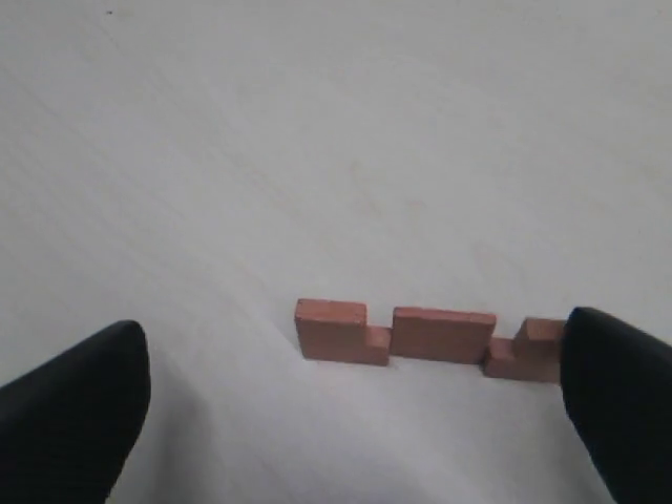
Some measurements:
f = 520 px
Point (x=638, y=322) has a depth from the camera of 155 millimetres.
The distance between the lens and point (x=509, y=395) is 144 millimetres.
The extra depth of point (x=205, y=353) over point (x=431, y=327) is 24 millimetres.
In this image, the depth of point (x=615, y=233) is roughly 172 millimetres.
